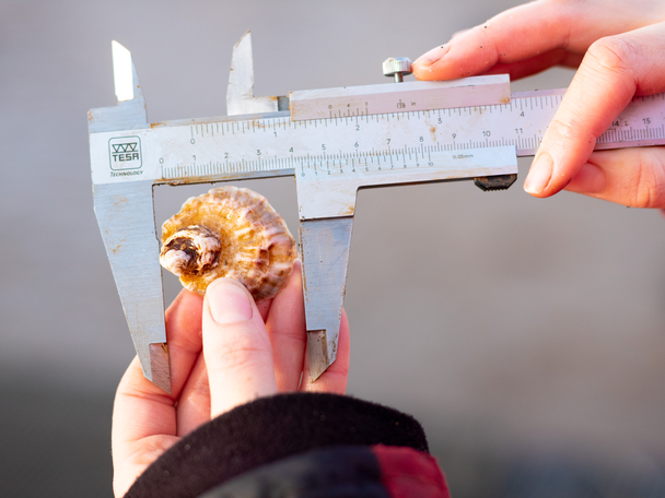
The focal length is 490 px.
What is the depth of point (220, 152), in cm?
14.2
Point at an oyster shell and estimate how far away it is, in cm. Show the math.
Position in the image: (229, 242)
Endpoints: (162, 233), (295, 251)
Apparent span = √((295 − 162)² + (251 − 233)²) = 134 px
Real span ≈ 4.2 cm
Distance = focal length × real span ÷ apparent span = 490 × 4.2 ÷ 134 = 15.4 cm
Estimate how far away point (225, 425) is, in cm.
10.4
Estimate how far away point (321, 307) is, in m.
0.140
